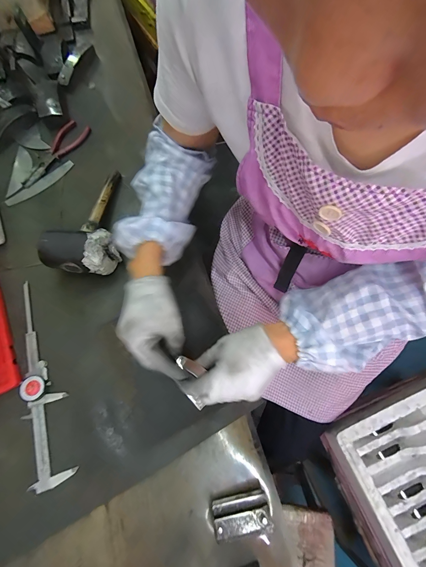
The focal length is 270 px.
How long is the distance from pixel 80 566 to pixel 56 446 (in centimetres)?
14.9

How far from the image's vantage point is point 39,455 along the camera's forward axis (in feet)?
1.30

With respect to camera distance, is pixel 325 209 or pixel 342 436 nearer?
pixel 325 209

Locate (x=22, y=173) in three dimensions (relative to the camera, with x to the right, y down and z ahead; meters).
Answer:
(-0.422, -0.244, 0.600)

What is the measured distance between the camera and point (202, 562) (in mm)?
351

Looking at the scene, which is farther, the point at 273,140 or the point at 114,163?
the point at 114,163

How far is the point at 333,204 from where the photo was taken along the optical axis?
23.1 centimetres

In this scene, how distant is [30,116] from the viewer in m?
0.64

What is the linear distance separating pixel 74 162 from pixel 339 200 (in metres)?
0.60

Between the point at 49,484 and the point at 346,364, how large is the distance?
1.435 feet

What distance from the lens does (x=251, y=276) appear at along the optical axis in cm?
52.2

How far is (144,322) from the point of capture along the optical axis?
1.065ft

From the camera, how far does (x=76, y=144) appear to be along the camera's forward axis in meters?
0.62

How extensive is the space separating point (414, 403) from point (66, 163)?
0.89 m

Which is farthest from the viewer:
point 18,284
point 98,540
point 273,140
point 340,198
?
point 18,284

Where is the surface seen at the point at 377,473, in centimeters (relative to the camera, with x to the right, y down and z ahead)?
(31.9, 37.0, 52.7)

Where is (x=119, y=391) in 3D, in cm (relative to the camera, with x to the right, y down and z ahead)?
(-14.6, 16.9, 42.5)

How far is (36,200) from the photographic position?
0.57 metres

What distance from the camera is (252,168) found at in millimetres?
292

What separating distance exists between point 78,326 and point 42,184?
34.4 centimetres

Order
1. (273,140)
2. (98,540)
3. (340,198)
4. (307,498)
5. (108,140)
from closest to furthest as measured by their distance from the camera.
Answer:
(340,198) → (273,140) → (98,540) → (108,140) → (307,498)

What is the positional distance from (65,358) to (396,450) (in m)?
0.64

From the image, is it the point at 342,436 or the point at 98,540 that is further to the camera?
the point at 342,436
